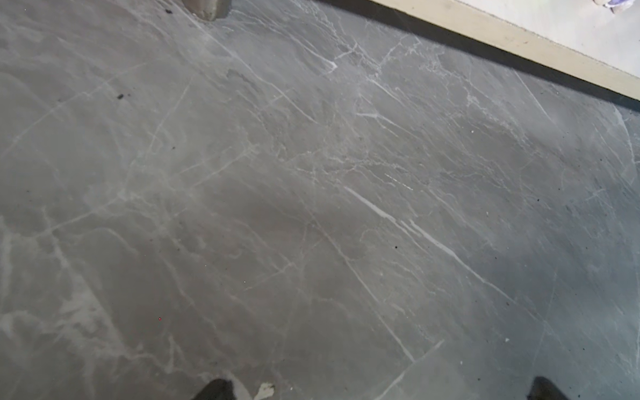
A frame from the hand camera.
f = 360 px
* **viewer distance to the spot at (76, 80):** 0.159 m
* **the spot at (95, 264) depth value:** 0.146 m
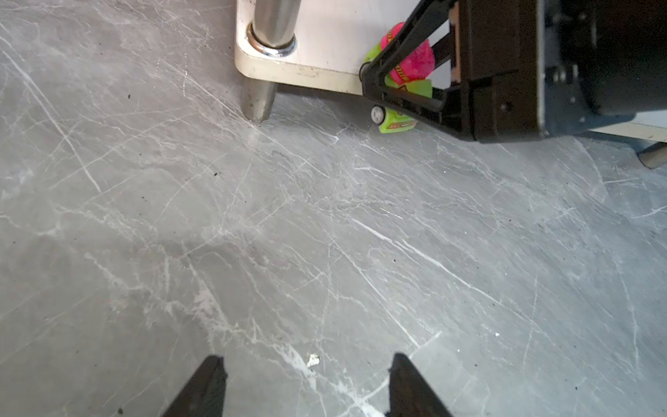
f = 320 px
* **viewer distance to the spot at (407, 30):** 0.150 m
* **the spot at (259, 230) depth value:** 0.211 m
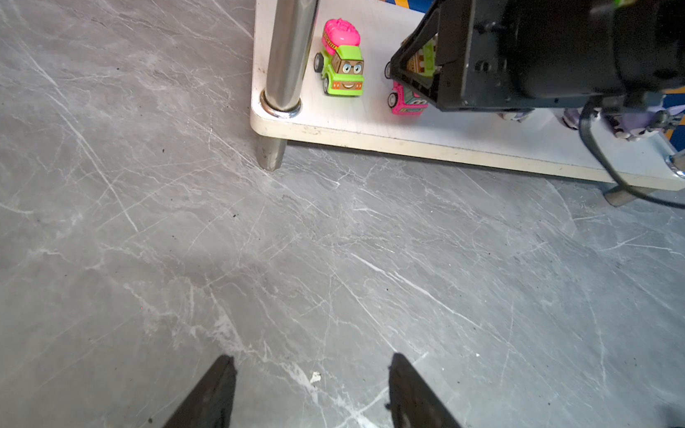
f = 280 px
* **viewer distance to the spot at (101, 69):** 0.231 m
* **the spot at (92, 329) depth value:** 0.153 m
